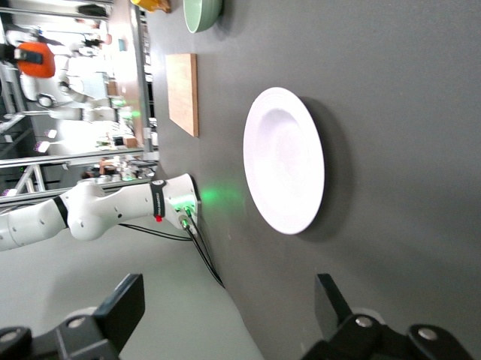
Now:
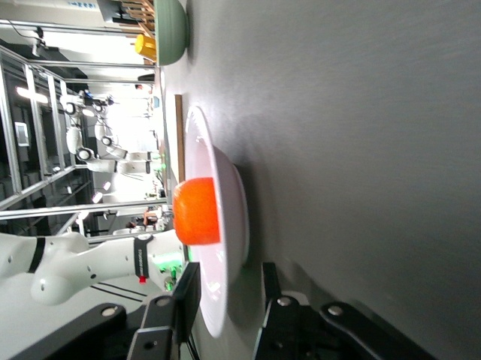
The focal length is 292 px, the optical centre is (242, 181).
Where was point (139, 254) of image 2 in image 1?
[157, 197]
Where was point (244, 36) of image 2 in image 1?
[322, 46]
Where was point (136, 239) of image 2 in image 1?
[151, 184]
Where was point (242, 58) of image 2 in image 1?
[317, 60]
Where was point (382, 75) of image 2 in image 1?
[430, 104]
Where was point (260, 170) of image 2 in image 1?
[332, 133]
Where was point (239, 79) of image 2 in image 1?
[312, 72]
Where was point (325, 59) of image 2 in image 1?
[398, 87]
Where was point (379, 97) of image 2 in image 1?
[427, 112]
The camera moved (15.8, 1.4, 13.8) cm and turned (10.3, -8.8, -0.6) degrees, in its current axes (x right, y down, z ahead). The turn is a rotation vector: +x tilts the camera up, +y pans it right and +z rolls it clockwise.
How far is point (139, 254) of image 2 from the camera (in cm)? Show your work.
In image 1: (157, 197)
Lens distortion: small
Corrected for the turn = (157, 197) rotated by (-10.3, 8.8, 0.6) degrees = (202, 249)
Shift in x = 202 - 139 = 63 px
Pixels from centre = 202 - 242 = -40 px
Depth = (focal length * move right - pixels from centre * move ahead) / shift = (292 * 15.8 - (-40) * 13.8) / 63 = (4613.6 - (-552)) / 63 = 5165.6 / 63 = 82.0 cm
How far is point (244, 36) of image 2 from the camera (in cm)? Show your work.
In image 1: (322, 46)
Lens distortion: small
Corrected for the turn = (322, 46) rotated by (-10.3, 8.8, 0.6) degrees = (367, 101)
Shift in x = 367 - 244 = 123 px
Pixels from centre = 367 - 242 = 125 px
Depth = (focal length * move right - pixels from centre * move ahead) / shift = (292 * 15.8 - 125 * 13.8) / 123 = (4613.6 - 1725) / 123 = 2888.6 / 123 = 23.5 cm
